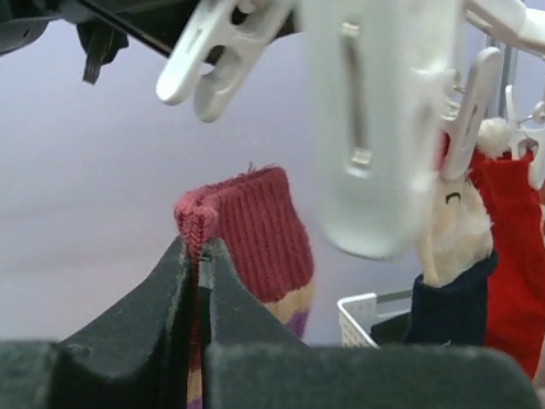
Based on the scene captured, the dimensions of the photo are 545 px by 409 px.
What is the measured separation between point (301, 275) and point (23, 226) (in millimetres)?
633

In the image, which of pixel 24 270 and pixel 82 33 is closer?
pixel 82 33

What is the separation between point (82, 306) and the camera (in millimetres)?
759

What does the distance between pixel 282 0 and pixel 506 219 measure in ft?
0.569

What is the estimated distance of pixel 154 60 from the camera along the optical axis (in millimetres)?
679

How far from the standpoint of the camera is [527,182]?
0.268 meters

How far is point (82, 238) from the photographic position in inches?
28.67

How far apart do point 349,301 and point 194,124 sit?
1.104 ft

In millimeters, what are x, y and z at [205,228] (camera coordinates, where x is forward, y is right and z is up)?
(143, -18, -6)

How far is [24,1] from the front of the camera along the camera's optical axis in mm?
261

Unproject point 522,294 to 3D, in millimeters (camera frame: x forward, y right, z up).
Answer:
(276, 119, -43)

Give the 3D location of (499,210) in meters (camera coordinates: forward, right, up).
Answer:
(0.269, 0.107, -0.003)

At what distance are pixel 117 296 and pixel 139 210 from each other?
0.131 metres

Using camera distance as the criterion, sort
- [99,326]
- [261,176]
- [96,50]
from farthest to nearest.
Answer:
[96,50] → [261,176] → [99,326]

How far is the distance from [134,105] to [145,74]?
4.2 cm

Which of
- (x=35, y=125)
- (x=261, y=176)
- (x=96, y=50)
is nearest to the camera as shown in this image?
(x=261, y=176)

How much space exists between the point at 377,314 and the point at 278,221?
27.07 inches

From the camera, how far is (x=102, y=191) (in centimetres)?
71.5

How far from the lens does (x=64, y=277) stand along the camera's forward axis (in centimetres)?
73.9

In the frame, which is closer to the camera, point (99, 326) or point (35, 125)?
point (99, 326)

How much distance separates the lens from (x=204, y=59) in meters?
0.154

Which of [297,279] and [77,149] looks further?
[77,149]

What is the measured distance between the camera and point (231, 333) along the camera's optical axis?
8.4 cm
